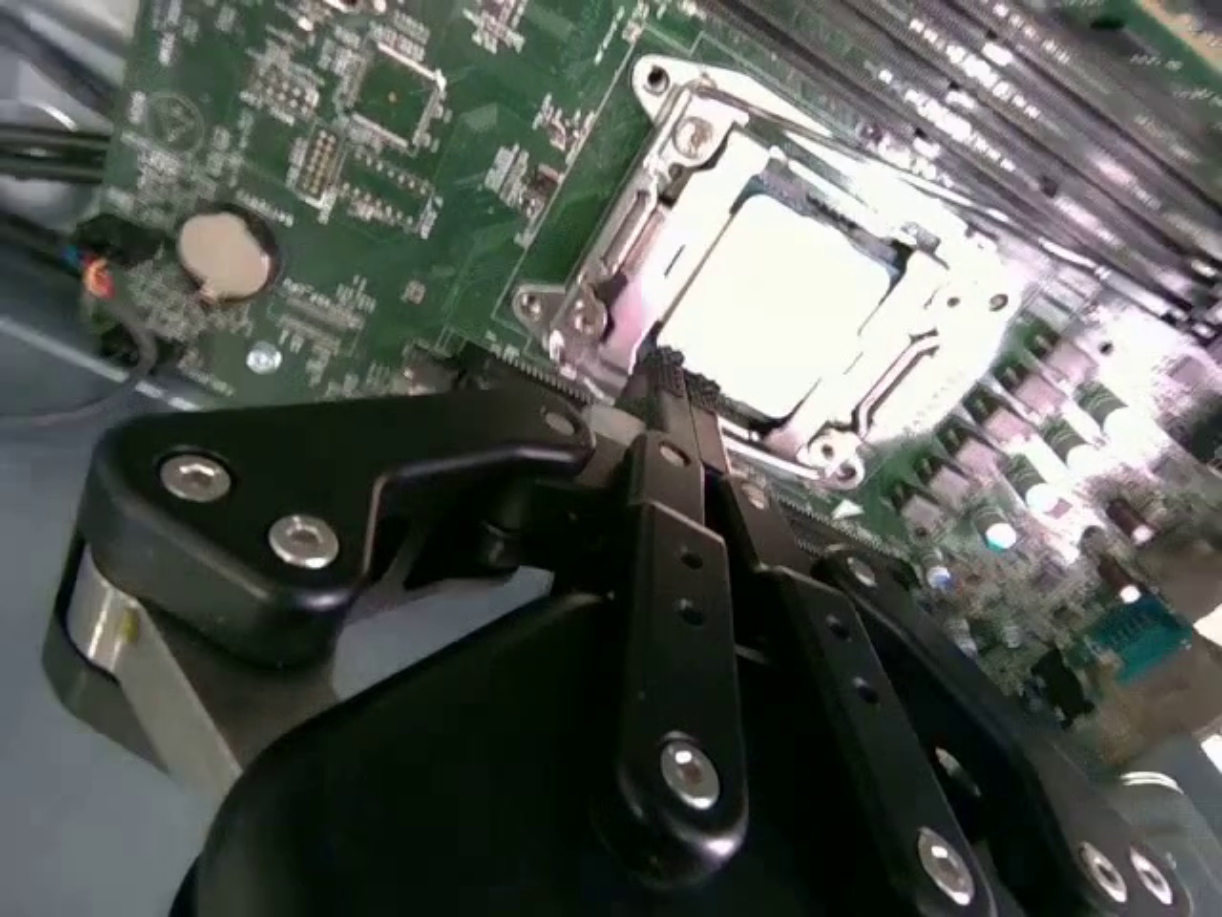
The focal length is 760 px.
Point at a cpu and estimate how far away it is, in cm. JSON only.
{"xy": [783, 295], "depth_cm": 16.9}
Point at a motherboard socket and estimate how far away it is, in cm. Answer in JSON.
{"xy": [631, 230], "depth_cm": 16.4}
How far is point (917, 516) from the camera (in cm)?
20.2
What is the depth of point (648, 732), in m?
0.064
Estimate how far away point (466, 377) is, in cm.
18.0
